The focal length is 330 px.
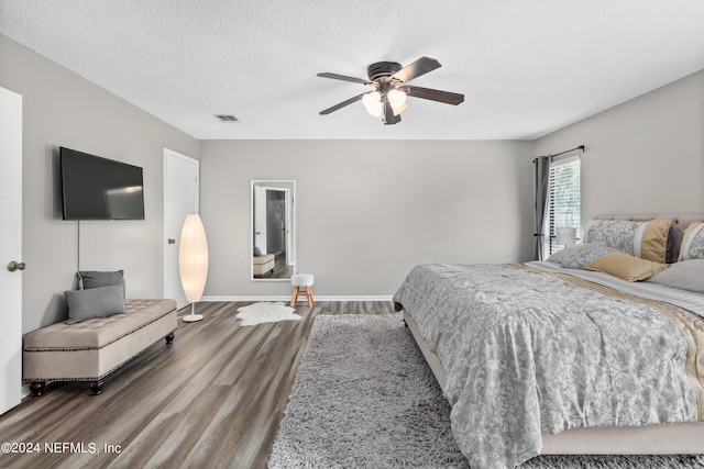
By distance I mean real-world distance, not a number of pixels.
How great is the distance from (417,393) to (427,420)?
313 millimetres

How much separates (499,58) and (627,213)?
2377mm

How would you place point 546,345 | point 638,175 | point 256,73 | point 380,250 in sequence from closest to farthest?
point 546,345
point 256,73
point 638,175
point 380,250

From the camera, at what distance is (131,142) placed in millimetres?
3713

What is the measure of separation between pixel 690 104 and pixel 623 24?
1.45m

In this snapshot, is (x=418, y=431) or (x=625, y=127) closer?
(x=418, y=431)

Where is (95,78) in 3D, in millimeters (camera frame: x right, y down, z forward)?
(-2381, -1448, 3068)

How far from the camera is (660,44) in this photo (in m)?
2.48

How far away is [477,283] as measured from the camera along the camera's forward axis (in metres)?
2.44

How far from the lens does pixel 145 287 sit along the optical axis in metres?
3.97

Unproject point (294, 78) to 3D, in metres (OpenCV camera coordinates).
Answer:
(-0.53, -1.43, 3.04)

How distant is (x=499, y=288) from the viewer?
2.29 m

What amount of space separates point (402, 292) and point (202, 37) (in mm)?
2979

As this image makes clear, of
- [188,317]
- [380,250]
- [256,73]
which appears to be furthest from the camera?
[380,250]

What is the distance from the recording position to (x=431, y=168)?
17.7 ft

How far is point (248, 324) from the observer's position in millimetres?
4105

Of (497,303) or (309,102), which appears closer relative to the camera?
(497,303)

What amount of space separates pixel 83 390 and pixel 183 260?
202 cm

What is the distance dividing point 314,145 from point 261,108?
1564mm

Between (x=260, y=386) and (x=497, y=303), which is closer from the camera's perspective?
(x=497, y=303)

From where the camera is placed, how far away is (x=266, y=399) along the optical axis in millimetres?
2367

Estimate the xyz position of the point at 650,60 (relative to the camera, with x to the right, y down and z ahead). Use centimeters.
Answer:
(247, -144, 274)

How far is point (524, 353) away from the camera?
1.60m
